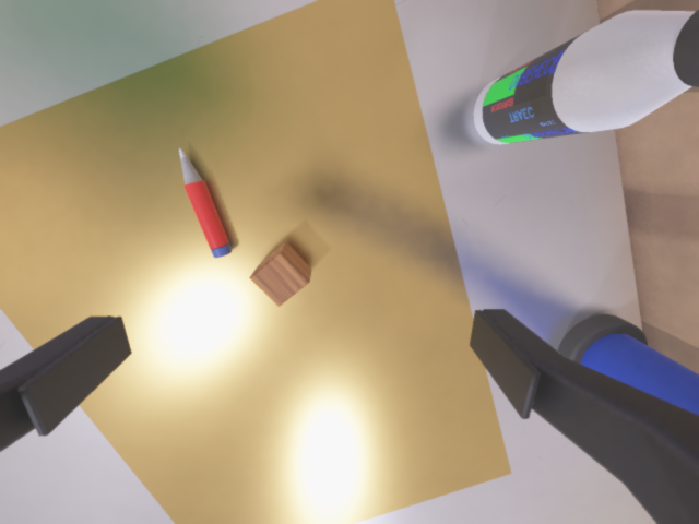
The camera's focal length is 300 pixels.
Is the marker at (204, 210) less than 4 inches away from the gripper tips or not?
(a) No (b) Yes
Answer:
(a) No
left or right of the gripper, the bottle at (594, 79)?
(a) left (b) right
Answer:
(b) right
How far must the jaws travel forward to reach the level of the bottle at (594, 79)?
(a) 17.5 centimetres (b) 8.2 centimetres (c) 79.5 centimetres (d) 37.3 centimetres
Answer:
(b) 8.2 centimetres
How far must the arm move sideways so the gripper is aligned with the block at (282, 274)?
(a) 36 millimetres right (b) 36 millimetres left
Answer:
(b) 36 millimetres left
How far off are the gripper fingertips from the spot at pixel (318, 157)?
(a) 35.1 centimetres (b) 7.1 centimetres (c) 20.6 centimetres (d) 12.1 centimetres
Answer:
(c) 20.6 centimetres
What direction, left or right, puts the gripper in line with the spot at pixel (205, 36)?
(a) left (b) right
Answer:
(a) left
